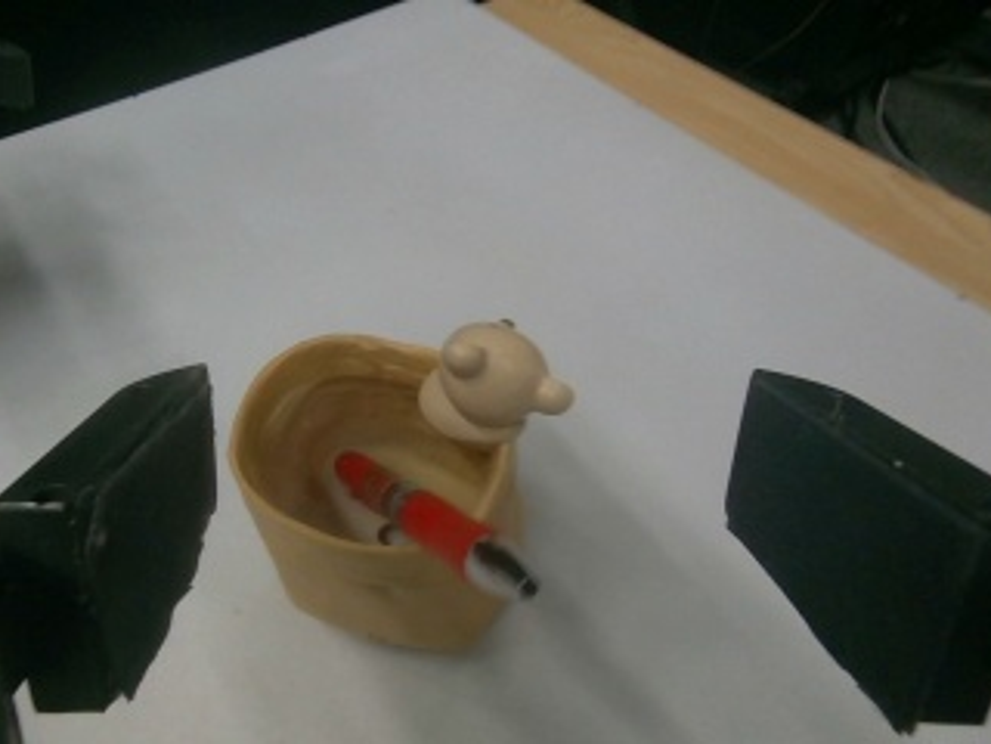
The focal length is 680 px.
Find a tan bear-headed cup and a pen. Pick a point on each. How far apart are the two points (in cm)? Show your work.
Tan bear-headed cup: pixel (329, 401), depth ≈ 21.8 cm
Pen: pixel (447, 534), depth ≈ 15.0 cm
Difference in the image plane ≈ 4.3 cm
Depth difference = 21.8 - 15.0 = 6.8 cm
Distance = √(difference in the image plane² + depth difference²) = √(4.3² + 6.8²) = 8.0 cm
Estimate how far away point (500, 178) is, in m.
0.370
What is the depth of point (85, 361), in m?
0.301
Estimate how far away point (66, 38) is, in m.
0.479
